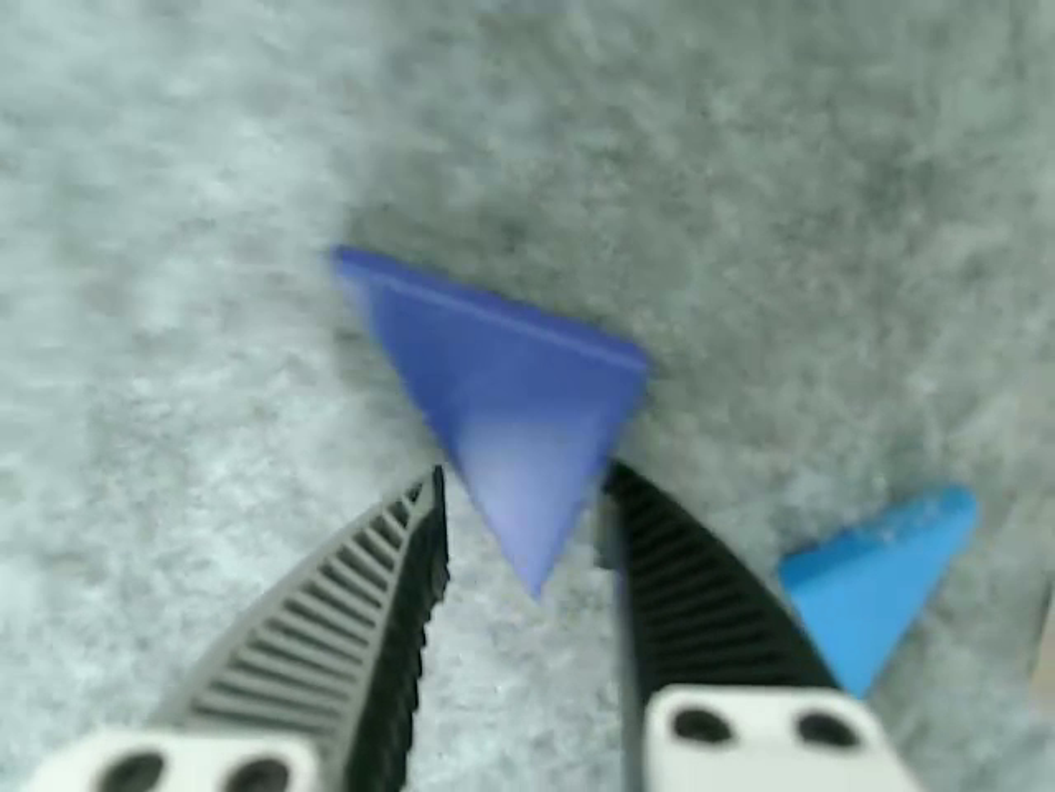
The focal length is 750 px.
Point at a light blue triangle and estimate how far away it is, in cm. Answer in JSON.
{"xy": [874, 578], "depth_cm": 13.0}
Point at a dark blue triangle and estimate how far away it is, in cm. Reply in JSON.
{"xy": [503, 372], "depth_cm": 11.1}
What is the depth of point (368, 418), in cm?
12.0
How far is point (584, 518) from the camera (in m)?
0.13
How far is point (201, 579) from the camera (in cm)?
13.3
